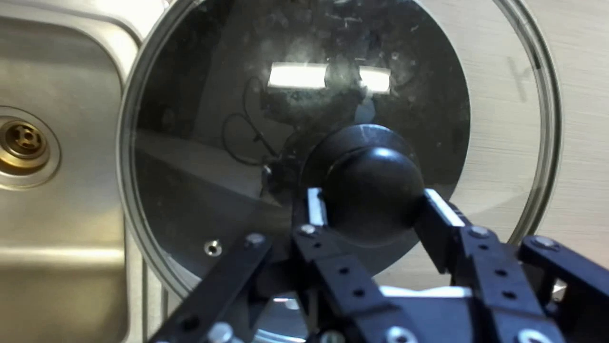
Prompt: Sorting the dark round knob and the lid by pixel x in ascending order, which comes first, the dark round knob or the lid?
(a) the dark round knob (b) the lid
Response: b

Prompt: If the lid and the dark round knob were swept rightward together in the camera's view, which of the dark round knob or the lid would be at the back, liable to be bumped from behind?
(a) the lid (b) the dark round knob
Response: a

